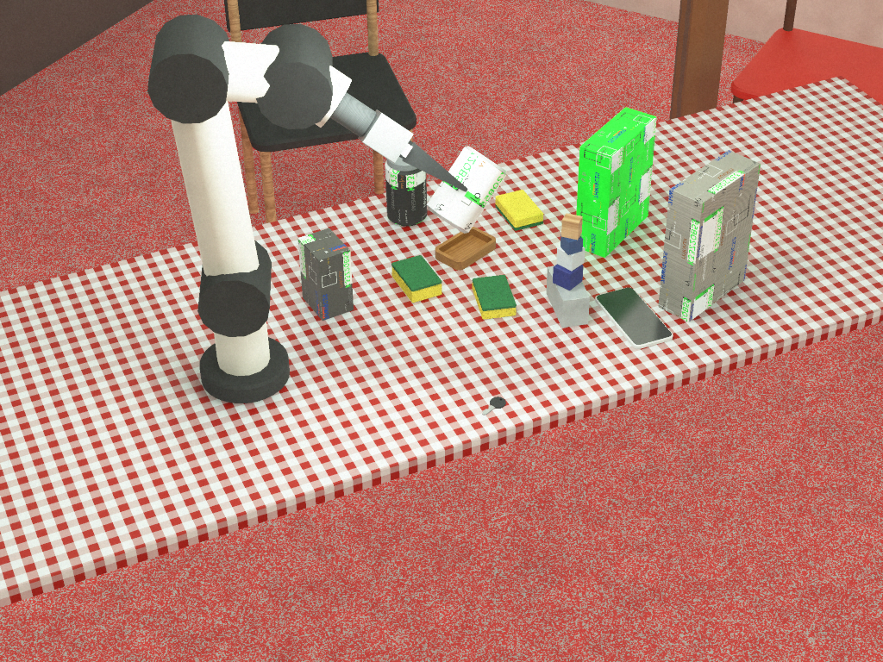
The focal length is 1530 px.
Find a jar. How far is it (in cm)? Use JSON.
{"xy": [405, 193], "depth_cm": 271.8}
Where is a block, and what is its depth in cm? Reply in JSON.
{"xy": [572, 226], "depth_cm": 245.1}
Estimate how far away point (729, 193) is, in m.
2.44
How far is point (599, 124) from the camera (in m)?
4.87
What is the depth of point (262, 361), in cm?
238.6
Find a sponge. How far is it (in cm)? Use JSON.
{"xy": [519, 209], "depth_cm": 276.2}
